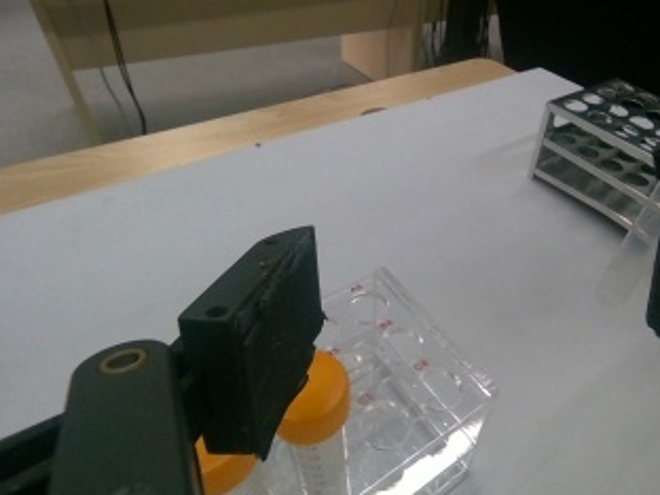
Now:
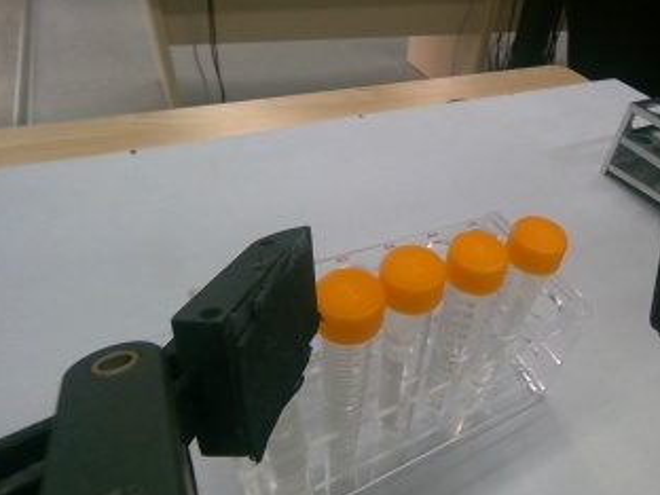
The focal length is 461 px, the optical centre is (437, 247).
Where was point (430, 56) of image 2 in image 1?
[364, 53]
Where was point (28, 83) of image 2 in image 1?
out of view
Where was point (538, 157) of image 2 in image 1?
[460, 168]
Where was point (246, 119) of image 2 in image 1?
[130, 161]
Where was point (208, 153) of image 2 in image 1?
[74, 213]
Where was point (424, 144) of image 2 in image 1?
[332, 170]
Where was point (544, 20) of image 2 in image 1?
[472, 5]
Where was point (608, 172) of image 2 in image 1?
[535, 176]
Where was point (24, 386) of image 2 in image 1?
out of view
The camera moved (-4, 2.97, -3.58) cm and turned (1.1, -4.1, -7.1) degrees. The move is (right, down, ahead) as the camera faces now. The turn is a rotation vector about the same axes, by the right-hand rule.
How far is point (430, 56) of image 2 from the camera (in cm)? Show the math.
Match in image 1: (364, 53)
Lens distortion: small
With the camera's turn undone = (364, 53) rotated by (-1.1, 4.1, 7.1) degrees = (421, 59)
Disparity in x = 421 - 430 = -9 px, too small to triangulate
Estimated depth ≈ 214.9 cm
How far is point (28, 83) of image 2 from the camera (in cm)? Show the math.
Match in image 1: out of view, so can't triangulate
Estimated depth ≈ 174.0 cm
